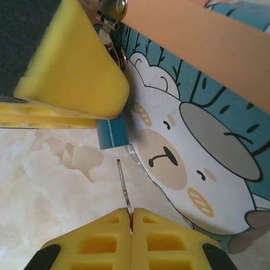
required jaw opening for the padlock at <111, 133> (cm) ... 1.3
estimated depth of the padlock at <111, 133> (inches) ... 3.6
